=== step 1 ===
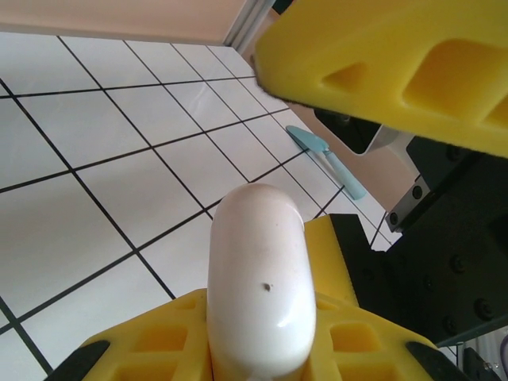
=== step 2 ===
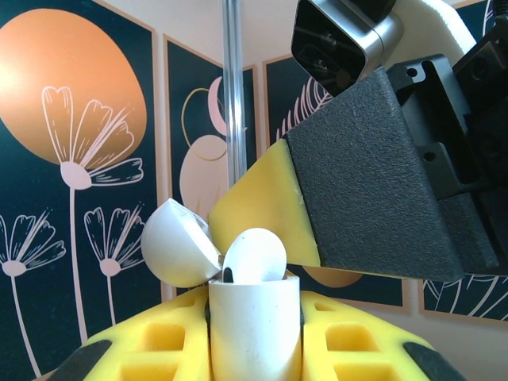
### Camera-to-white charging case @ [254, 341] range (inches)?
2.4

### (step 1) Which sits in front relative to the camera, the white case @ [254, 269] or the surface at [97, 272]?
white case @ [254, 269]

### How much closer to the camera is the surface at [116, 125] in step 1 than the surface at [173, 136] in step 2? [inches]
13.5

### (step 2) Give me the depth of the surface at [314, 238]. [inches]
3.2

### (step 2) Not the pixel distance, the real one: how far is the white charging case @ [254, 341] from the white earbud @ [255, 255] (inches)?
0.7

